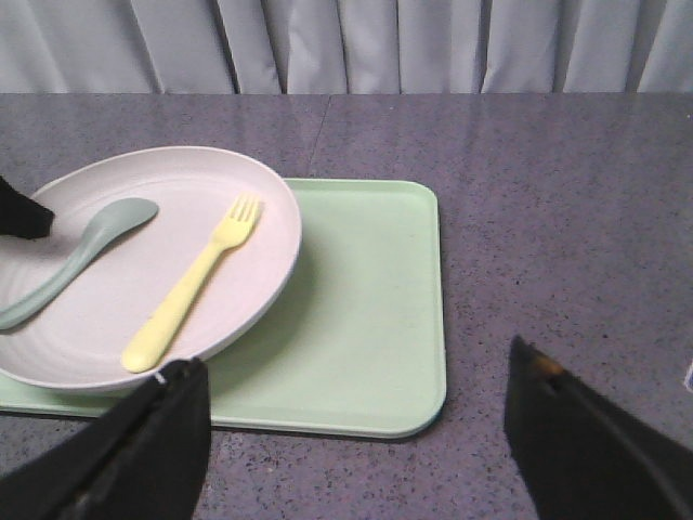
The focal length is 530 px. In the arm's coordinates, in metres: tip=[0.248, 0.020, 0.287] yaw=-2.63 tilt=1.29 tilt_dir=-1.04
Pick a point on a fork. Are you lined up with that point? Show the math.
Fork: pixel (143, 352)
Where the gripper would land if lowered vertically: below the image
Offset right in the image ≈ -0.146 m
Offset up in the image ≈ 0.162 m
Image right, in the arm's axes = (cos(yaw), sin(yaw)) = (cos(-2.63), sin(-2.63)) = (-0.872, -0.490)
Image up, in the arm's axes = (-sin(yaw), cos(yaw)) = (0.490, -0.872)
Move = offset right * image right + offset up * image up = -0.146 * (-0.872, -0.490) + 0.162 * (0.490, -0.872) = (0.207, -0.070) m
Goal = tip + move = (0.248, 0.020) + (0.207, -0.070) = (0.455, -0.050) m
Length of the move = sqrt(0.207^2 + (-0.070)^2) = 0.219 m
Lined up (within 0.02 m)? 0.219 >= 0.02, so no
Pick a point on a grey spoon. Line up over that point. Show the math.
Grey spoon: pixel (126, 213)
Where the gripper would land if lowered vertically: below the image
Offset right in the image ≈ -0.200 m
Offset up in the image ≈ 0.307 m
Image right, in the arm's axes = (cos(yaw), sin(yaw)) = (cos(-2.63), sin(-2.63)) = (-0.872, -0.490)
Image up, in the arm's axes = (-sin(yaw), cos(yaw)) = (0.490, -0.872)
Move = offset right * image right + offset up * image up = -0.200 * (-0.872, -0.490) + 0.307 * (0.490, -0.872) = (0.325, -0.170) m
Goal = tip + move = (0.248, 0.020) + (0.325, -0.170) = (0.573, -0.150) m
Length of the move = sqrt(0.325^2 + (-0.170)^2) = 0.367 m
Lined up already (within 0.02 m)? 0.367 >= 0.02, so no
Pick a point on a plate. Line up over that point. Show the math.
Plate: pixel (68, 347)
Where the gripper would land if lowered vertically: below the image
Offset right in the image ≈ -0.203 m
Offset up in the image ≈ 0.176 m
Image right, in the arm's axes = (cos(yaw), sin(yaw)) = (cos(-2.63), sin(-2.63)) = (-0.872, -0.490)
Image up, in the arm's axes = (-sin(yaw), cos(yaw)) = (0.490, -0.872)
Move = offset right * image right + offset up * image up = -0.203 * (-0.872, -0.490) + 0.176 * (0.490, -0.872) = (0.263, -0.054) m
Goal = tip + move = (0.248, 0.020) + (0.263, -0.054) = (0.511, -0.034) m
Length of the move = sqrt(0.263^2 + (-0.054)^2) = 0.268 m
Lined up already (within 0.02 m)? 0.268 >= 0.02, so no
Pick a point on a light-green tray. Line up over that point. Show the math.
Light-green tray: pixel (342, 358)
Where the gripper would land if lowered vertically: below the image
Offset right in the image ≈ -0.019 m
Offset up in the image ≈ 0.161 m
Image right, in the arm's axes = (cos(yaw), sin(yaw)) = (cos(-2.63), sin(-2.63)) = (-0.872, -0.490)
Image up, in the arm's axes = (-sin(yaw), cos(yaw)) = (0.490, -0.872)
Move = offset right * image right + offset up * image up = -0.019 * (-0.872, -0.490) + 0.161 * (0.490, -0.872) = (0.095, -0.131) m
Goal = tip + move = (0.248, 0.020) + (0.095, -0.131) = (0.343, -0.111) m
Length of the move = sqrt(0.095^2 + (-0.131)^2) = 0.162 m
Lined up already (within 0.02 m)? 0.162 >= 0.02, so no
